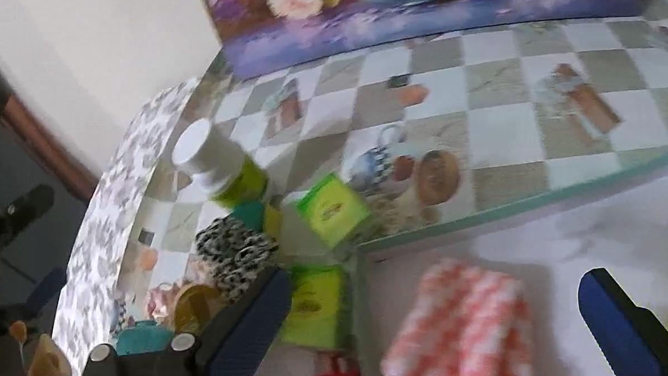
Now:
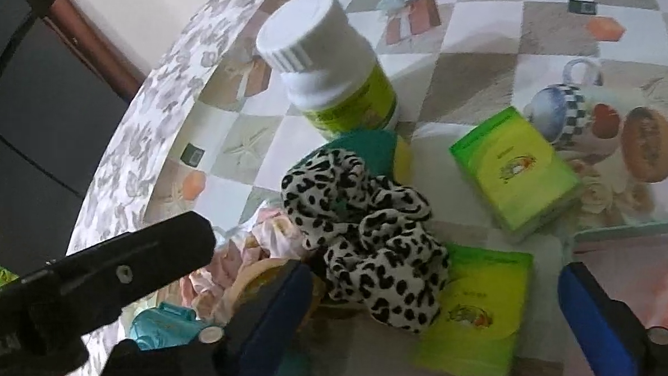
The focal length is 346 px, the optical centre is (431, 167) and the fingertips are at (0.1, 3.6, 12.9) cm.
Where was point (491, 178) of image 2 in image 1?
[317, 221]
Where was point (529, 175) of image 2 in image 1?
[338, 215]
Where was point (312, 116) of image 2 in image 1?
[214, 199]
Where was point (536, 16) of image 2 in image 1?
[364, 98]
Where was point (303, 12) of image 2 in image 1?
[195, 135]
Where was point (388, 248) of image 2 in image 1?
[247, 265]
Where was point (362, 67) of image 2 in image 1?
[236, 163]
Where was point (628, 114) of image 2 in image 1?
[422, 158]
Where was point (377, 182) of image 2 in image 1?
[247, 233]
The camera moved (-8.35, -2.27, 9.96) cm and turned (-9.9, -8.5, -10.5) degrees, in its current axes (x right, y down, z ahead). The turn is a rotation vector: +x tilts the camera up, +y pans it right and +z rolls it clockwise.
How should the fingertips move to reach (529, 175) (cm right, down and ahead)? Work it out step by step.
Same point in image 1: (338, 215)
Lens distortion: small
Without the rotation = (338, 215) rotated by (9.9, 8.5, 10.5) degrees = (390, 142)
Disparity in x = 390 - 529 = -139 px
Pixels from centre = 390 - 431 = -41 px
Depth = (focal length * move right - pixels from centre * move ahead) / disparity = (346 * (-8.35) - (-41) * 9.96) / (-139) = (-2889.1 - (-408.36)) / (-139) = -2480.74 / (-139) = 17.8 cm
Right of the camera ~ 5.2 cm
Down from the camera ~ 0.4 cm
Offset = (right, down, depth) - fingertips = (5.2, 0.4, 17.8) - (0.1, 3.6, 12.9) = (5.1, -3.2, 4.9) cm
Between the fingers? no
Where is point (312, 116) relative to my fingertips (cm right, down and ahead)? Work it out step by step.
Same point in image 1: (214, 199)
Lens distortion: too large to triangulate
Depth ~ 19.2 cm
Right of the camera ~ -7.0 cm
Down from the camera ~ -3.0 cm
Offset = (right, down, depth) - fingertips = (-7.0, -3.0, 19.2) - (0.1, 3.6, 12.9) = (-7.1, -6.6, 6.3) cm
Between the fingers? no
